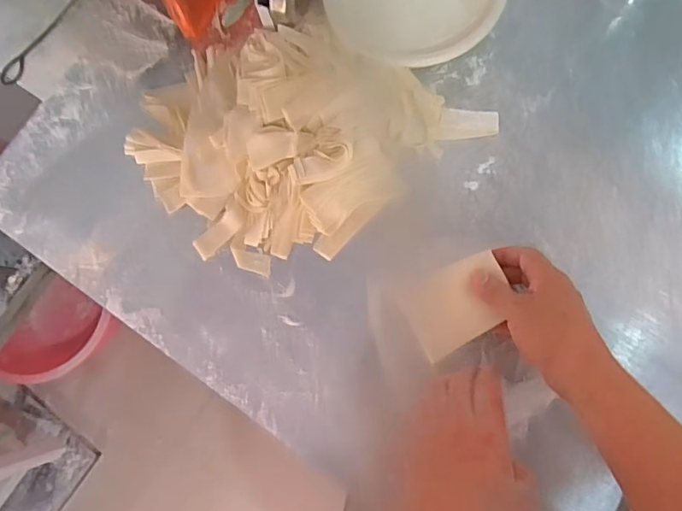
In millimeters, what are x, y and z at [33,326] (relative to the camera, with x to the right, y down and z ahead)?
(-897, 208, 1464)

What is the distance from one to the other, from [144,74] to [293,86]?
209 mm

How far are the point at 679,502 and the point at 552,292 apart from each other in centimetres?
16.9

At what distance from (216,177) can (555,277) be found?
0.369m

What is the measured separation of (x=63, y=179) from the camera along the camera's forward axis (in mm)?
605

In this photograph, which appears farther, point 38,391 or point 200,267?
point 38,391

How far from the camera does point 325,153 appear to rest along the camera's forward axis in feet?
1.743

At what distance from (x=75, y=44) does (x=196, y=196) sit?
0.273 metres

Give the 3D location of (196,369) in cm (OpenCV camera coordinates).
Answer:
(-15.9, 12.6, 55.3)

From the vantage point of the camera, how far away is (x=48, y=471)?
138.6 cm

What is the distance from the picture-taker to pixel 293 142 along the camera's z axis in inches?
21.21

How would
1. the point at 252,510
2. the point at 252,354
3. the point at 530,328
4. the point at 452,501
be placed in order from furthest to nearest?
1. the point at 252,510
2. the point at 252,354
3. the point at 530,328
4. the point at 452,501

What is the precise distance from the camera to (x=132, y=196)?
0.593 m

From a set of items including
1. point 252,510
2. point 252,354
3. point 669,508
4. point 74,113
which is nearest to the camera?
point 669,508

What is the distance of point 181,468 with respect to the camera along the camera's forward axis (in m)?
1.390

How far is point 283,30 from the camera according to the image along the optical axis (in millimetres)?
553

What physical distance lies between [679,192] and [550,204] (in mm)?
136

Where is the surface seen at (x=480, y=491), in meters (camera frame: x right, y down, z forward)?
(0.106, 0.179, 0.381)

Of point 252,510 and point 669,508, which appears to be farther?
point 252,510

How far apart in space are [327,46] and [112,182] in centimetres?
29.8

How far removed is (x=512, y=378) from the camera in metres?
0.501

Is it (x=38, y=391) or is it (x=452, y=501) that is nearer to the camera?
(x=452, y=501)

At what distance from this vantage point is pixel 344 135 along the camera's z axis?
53.9cm
